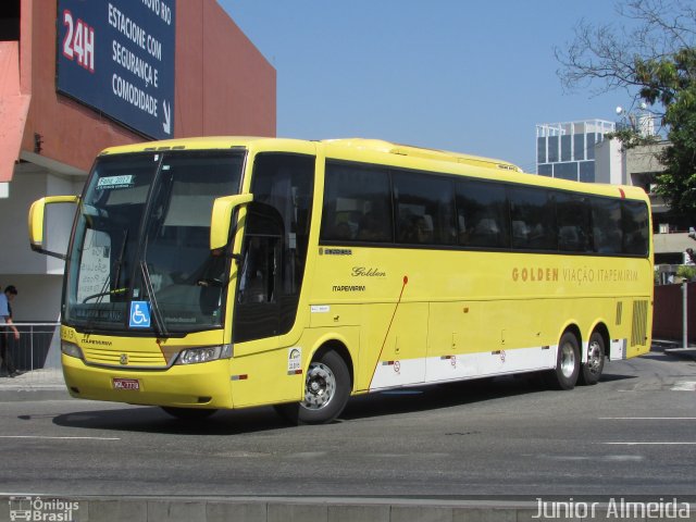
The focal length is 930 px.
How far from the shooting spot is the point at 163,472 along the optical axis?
8414 mm

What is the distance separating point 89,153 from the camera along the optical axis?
19906 mm

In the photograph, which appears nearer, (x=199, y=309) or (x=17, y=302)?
(x=199, y=309)

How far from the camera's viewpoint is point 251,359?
1073 cm

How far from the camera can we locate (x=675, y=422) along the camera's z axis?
39.5 ft

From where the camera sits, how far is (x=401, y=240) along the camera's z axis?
1305 centimetres

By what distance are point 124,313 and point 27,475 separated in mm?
2675

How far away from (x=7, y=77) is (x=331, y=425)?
9.85 meters

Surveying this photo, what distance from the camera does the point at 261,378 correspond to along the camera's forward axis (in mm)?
10836

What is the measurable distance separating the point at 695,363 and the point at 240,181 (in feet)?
57.9

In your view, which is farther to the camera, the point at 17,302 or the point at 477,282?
the point at 17,302

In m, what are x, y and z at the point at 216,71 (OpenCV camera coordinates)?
(-4.14, -6.00, 29.45)

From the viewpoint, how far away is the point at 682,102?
83.8 feet

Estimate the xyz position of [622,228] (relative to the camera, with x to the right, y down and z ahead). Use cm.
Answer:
(542, -63, 1839)

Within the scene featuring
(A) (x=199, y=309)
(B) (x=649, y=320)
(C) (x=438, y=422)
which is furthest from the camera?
(B) (x=649, y=320)

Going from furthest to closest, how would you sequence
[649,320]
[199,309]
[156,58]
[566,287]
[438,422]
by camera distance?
[156,58], [649,320], [566,287], [438,422], [199,309]

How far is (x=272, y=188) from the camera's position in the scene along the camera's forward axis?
36.5 feet

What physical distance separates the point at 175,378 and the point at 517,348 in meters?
7.06

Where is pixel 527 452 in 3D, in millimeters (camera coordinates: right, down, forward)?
(1852, 1975, 9594)

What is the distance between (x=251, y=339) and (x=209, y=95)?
1909cm

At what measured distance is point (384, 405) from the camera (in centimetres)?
1508

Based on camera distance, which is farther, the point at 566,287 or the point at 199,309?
the point at 566,287

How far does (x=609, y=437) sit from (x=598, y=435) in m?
0.20
